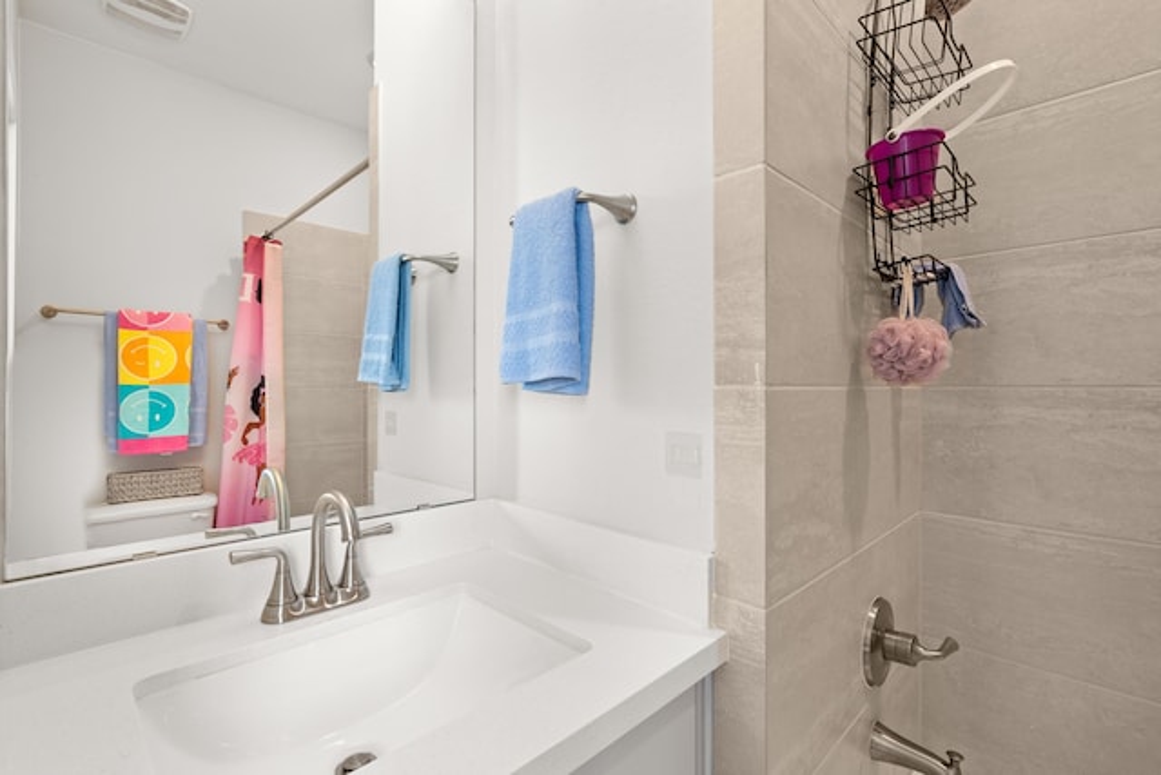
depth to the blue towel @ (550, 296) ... 109 cm
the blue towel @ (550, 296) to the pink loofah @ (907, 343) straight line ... 62 cm
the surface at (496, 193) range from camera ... 142 cm
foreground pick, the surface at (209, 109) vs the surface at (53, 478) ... the surface at (53, 478)
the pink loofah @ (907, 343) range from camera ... 108 cm
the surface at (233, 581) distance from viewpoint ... 104 cm
